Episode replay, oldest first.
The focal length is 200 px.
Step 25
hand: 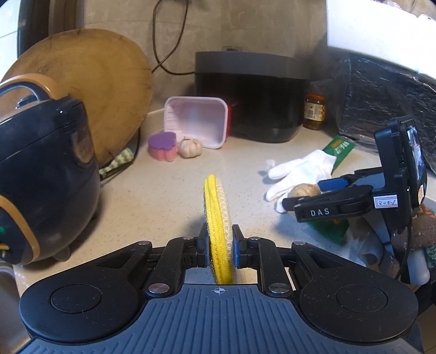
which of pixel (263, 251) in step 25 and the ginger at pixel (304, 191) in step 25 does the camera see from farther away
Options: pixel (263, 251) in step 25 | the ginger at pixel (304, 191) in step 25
the ginger at pixel (304, 191) in step 25
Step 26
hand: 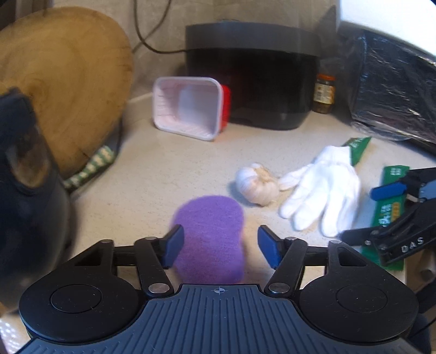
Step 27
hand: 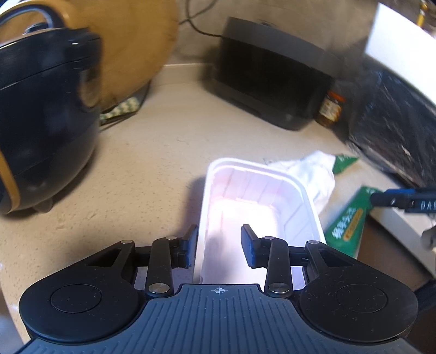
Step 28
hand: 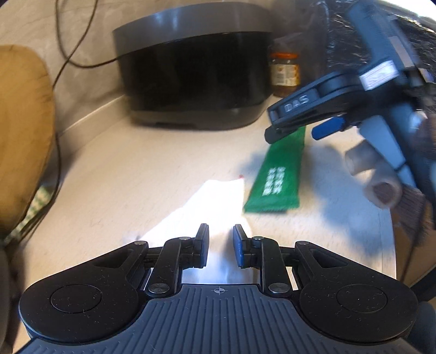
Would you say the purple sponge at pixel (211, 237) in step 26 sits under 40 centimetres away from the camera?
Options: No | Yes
Yes
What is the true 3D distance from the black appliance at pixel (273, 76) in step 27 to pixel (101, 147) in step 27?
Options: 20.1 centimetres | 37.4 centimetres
37.4 centimetres
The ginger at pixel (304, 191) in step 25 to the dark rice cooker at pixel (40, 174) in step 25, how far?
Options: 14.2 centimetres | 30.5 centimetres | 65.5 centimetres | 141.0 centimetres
30.5 centimetres
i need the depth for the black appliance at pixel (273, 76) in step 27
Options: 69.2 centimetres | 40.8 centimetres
40.8 centimetres
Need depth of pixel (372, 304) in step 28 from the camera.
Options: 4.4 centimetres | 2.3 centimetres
4.4 centimetres
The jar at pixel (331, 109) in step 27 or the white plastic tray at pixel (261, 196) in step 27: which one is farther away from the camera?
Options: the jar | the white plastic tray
the jar
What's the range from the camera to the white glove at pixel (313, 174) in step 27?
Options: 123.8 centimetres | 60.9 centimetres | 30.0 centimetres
30.0 centimetres
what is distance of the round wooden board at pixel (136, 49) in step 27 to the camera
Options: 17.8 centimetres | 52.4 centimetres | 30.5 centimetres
30.5 centimetres
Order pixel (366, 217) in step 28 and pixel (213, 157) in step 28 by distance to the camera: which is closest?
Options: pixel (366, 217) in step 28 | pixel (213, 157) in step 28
pixel (366, 217) in step 28
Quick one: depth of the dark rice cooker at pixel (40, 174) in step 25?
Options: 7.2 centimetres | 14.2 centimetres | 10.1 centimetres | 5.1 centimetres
14.2 centimetres
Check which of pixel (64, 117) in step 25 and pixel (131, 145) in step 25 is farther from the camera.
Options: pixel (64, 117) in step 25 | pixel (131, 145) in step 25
pixel (131, 145) in step 25
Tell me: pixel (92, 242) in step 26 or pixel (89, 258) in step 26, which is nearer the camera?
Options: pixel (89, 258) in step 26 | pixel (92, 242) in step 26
pixel (89, 258) in step 26
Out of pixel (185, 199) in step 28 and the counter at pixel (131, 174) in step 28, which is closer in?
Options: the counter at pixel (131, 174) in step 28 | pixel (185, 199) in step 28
pixel (185, 199) in step 28
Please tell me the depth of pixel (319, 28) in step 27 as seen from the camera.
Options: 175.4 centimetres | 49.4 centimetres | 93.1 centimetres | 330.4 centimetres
49.4 centimetres
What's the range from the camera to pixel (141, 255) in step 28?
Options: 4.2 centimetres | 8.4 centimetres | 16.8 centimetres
8.4 centimetres
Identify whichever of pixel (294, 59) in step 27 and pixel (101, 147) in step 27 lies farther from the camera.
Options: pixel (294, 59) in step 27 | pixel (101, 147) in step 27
pixel (294, 59) in step 27
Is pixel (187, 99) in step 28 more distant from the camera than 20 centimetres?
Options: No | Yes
Yes
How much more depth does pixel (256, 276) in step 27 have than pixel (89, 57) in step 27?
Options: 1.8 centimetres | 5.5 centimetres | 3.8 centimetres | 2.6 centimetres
5.5 centimetres
